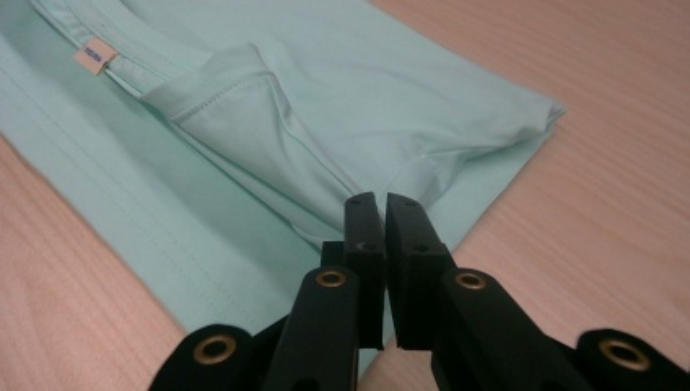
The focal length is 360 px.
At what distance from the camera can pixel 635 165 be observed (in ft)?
0.619

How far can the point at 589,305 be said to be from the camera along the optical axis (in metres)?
0.144

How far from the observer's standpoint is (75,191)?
131 millimetres

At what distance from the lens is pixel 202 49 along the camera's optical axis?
0.189 m

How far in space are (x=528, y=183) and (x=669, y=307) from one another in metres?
0.075

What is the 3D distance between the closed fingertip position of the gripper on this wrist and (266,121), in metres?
0.058

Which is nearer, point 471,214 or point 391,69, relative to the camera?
point 471,214

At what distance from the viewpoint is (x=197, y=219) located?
13.0 centimetres

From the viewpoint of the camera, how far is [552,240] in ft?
0.519

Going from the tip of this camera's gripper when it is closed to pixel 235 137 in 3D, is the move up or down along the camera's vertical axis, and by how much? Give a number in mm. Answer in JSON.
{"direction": "up", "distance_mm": 28}

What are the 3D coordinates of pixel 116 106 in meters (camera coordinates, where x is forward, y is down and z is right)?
(0.164, -0.041, -0.107)

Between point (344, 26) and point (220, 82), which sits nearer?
point (220, 82)

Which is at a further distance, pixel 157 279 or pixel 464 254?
pixel 464 254

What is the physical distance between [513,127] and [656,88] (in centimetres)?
12.9

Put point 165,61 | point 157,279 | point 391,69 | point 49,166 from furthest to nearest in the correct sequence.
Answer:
point 391,69 > point 165,61 > point 49,166 > point 157,279

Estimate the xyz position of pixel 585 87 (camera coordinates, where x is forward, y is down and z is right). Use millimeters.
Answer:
(218, -67, 150)

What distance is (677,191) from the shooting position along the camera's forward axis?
18.3 cm

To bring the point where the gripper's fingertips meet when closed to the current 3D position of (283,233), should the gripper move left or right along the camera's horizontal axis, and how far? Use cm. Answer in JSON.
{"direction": "left", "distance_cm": 3.1}

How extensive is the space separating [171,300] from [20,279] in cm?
6.4

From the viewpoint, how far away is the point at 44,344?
115 millimetres

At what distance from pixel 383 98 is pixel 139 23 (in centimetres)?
13.8

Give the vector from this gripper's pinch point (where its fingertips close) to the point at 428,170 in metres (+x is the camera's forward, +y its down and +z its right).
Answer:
(0.046, -0.018, 0.029)

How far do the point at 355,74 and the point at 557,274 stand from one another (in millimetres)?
138

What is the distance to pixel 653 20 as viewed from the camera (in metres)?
0.270

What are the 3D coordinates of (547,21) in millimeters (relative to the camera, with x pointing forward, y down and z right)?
(252, -124, 146)

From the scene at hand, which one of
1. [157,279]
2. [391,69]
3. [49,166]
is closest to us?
[157,279]

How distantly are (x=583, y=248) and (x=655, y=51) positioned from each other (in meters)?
0.191
